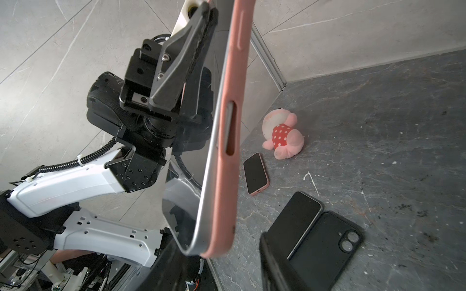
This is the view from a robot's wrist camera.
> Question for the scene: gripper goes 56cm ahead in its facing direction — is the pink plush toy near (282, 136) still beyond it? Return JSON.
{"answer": false}
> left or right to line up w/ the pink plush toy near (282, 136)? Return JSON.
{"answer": "right"}
